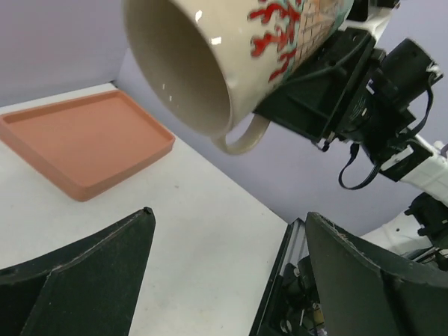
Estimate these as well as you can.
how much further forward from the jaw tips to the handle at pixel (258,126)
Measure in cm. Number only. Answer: 11.3
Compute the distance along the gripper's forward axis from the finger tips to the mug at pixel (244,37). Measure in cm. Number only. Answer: 6.7
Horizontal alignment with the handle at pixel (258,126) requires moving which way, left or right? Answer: right
